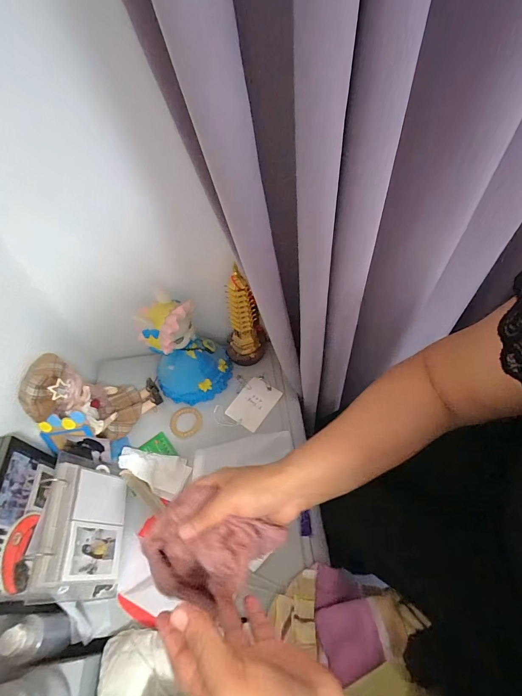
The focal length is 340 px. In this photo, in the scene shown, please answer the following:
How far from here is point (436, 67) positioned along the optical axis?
238 millimetres

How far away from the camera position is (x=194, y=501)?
0.343 metres

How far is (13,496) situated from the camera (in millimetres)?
423

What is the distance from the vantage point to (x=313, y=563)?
1.573ft

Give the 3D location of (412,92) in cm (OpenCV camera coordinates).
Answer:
(11.2, -18.8, 25.0)

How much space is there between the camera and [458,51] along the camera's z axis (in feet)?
0.773

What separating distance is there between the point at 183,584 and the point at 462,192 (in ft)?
1.599

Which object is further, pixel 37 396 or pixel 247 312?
pixel 247 312

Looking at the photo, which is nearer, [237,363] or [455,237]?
[455,237]

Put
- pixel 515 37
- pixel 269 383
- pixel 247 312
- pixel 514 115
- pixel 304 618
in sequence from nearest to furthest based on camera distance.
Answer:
pixel 515 37, pixel 514 115, pixel 304 618, pixel 247 312, pixel 269 383

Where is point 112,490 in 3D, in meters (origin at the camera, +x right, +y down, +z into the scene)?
(-0.221, 0.213, 0.507)

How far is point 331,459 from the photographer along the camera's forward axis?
1.110 ft

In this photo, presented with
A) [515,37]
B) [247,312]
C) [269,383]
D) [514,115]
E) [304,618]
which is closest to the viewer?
[515,37]

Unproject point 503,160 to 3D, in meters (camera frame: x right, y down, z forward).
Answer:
(0.234, -0.181, 0.328)

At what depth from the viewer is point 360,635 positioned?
41.9 cm

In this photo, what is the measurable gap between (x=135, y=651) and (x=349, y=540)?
1.056ft

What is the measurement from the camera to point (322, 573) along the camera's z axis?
0.475 m

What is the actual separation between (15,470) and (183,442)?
0.789 ft

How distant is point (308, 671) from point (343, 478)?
0.500 ft

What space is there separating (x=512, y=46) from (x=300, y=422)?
20.89 inches

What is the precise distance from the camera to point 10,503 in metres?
0.417

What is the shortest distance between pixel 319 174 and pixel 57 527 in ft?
1.709

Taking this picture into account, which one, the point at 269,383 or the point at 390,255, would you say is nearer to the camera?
the point at 390,255
